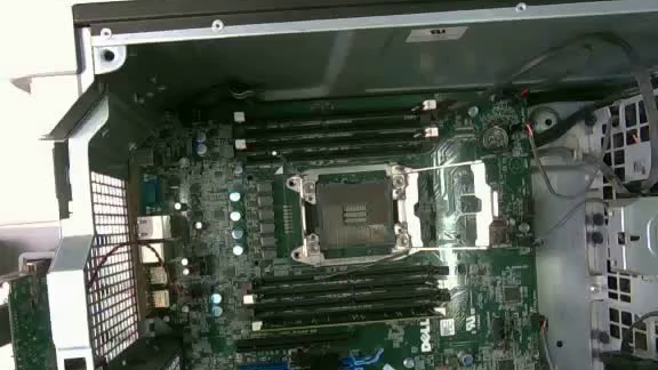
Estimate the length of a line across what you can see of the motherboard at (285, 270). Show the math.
Physical span ≈ 29.9 cm
Endpoints: (147, 277), (533, 260)
Span in pixels = √((533 − 147)² + (277 − 260)²) = 386 px
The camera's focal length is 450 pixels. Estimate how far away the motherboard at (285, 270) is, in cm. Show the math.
Distance = focal length × physical span / span in pixels = 450 × 29.9 / 386 = 34.9 cm
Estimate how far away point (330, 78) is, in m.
0.301
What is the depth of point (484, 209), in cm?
30.4
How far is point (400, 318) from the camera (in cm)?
35.0
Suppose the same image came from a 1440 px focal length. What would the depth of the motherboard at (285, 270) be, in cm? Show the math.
Distance = focal length × physical span / span in pixels = 1440 × 29.9 / 386 = 111.5 cm
